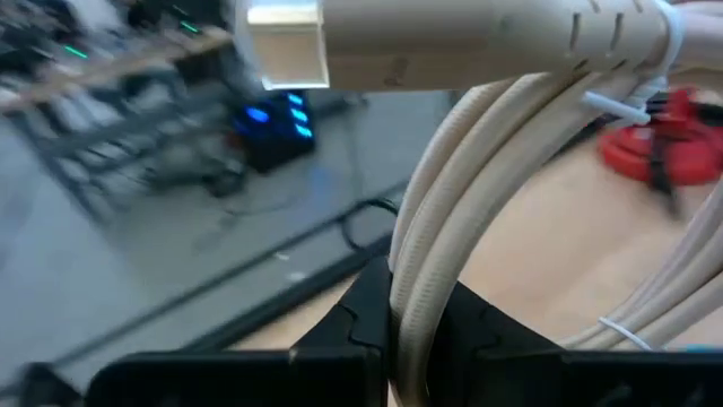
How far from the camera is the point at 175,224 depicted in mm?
2136

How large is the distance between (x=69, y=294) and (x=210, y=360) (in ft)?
7.621

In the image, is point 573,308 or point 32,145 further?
point 32,145

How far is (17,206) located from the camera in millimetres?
2661

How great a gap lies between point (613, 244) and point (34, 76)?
108.51 inches

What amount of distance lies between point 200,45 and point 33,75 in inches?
36.94

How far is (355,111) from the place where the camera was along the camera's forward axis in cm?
303.6

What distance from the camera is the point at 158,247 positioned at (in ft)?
6.530

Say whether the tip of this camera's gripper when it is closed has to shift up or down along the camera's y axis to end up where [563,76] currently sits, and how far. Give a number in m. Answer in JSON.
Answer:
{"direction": "up", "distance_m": 0.038}

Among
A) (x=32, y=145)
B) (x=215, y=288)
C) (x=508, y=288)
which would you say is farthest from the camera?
(x=32, y=145)

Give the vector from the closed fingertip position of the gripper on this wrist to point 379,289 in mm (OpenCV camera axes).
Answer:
(-7, 0, -27)

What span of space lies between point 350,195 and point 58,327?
4.952 feet

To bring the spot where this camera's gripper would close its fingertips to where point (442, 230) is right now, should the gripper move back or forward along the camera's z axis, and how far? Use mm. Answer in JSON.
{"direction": "back", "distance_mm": 47}

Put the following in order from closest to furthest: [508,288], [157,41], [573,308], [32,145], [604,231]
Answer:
[573,308] → [508,288] → [604,231] → [32,145] → [157,41]

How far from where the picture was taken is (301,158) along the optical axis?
2.522 m

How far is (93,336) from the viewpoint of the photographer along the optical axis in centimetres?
155.9

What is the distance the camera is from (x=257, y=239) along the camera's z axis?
1.895 m

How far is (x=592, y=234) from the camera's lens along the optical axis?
1.368ft

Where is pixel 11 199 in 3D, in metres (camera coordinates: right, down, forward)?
(-2.689, -0.058, 2.764)

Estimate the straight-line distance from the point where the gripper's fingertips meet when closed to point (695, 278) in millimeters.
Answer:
93

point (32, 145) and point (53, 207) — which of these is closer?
point (32, 145)

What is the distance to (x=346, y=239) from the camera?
1.775 meters

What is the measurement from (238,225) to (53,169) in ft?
3.668

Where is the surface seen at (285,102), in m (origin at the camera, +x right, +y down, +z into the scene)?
(-0.504, -0.667, 2.327)

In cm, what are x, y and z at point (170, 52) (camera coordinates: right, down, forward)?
(-109.1, -86.7, 203.6)

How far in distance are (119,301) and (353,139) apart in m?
1.697

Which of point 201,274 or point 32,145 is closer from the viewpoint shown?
point 201,274
